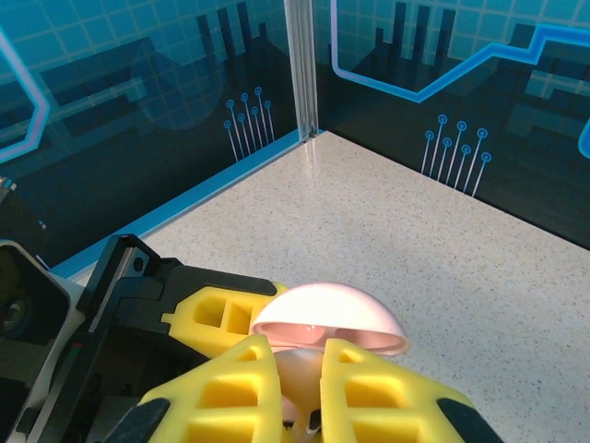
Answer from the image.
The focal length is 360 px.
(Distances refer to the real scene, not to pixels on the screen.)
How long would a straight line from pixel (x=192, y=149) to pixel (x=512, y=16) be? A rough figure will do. distance from pixel (x=192, y=149) to pixel (x=512, y=16) is roughly 581 millimetres
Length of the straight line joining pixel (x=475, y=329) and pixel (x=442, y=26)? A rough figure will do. The estimated distance from pixel (x=442, y=26) to pixel (x=475, y=329) is 458 millimetres.
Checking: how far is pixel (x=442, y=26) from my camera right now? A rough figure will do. Looking through the camera, pixel (x=442, y=26) is about 559 millimetres away.
